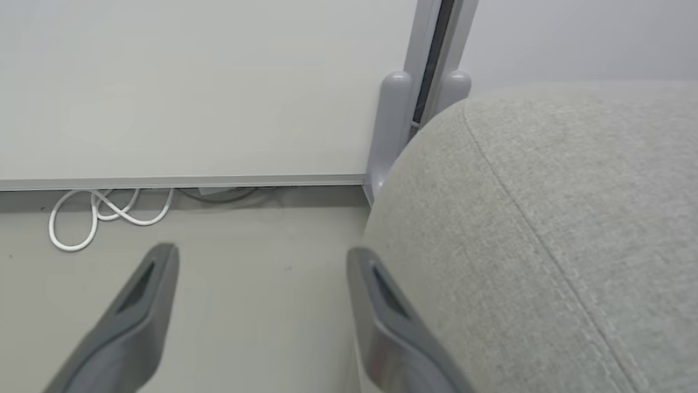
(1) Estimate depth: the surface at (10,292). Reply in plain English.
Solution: The estimated depth of the surface at (10,292) from the camera is 508 millimeters.
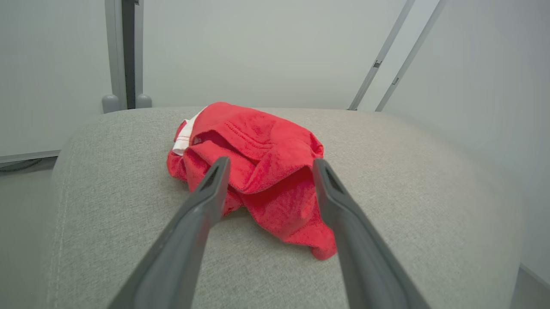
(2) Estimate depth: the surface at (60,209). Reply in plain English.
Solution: The estimated depth of the surface at (60,209) from the camera is 198 millimeters.
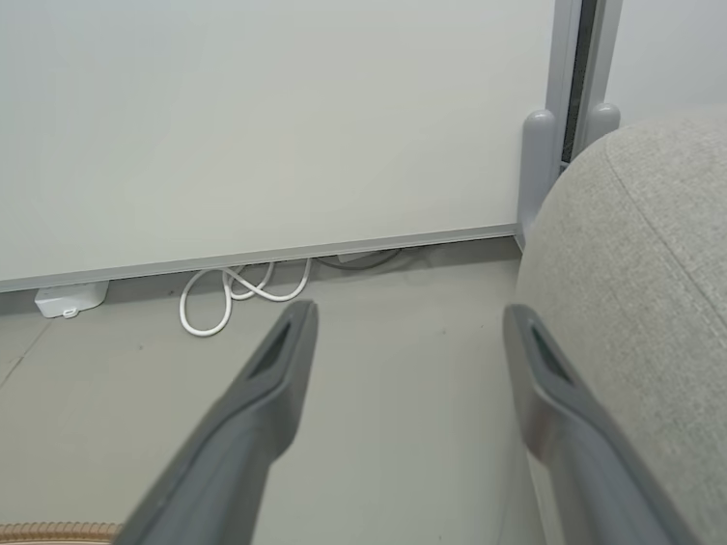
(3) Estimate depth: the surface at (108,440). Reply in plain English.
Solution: The estimated depth of the surface at (108,440) from the camera is 580 millimeters.
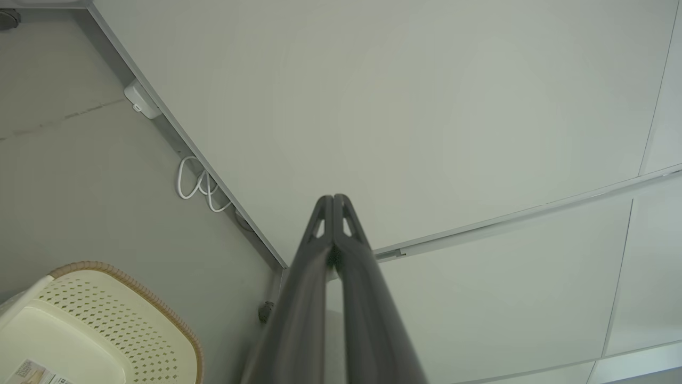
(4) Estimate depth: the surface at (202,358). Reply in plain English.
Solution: The estimated depth of the surface at (202,358) from the camera is 438 millimeters.
